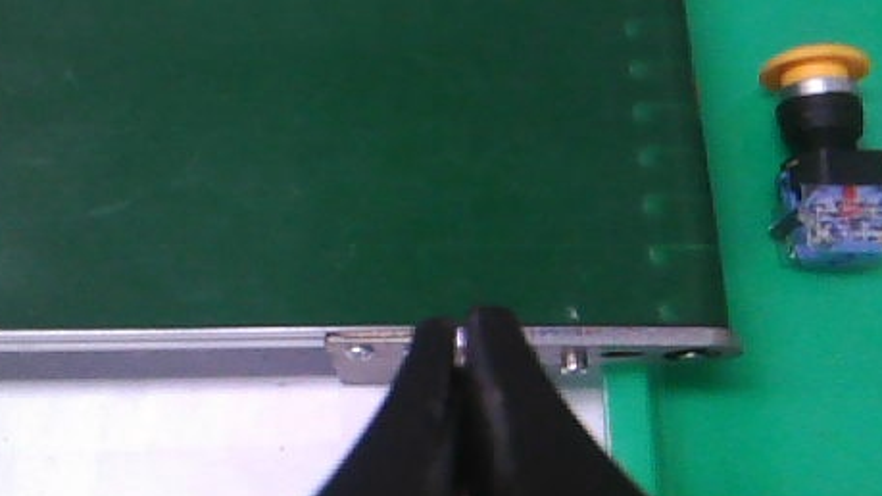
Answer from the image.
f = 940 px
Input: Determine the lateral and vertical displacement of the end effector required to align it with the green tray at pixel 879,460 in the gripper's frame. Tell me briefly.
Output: The gripper should go 13.4 cm right and 14.0 cm down.
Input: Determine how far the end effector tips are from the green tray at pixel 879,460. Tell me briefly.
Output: The green tray at pixel 879,460 is 24.9 cm away.
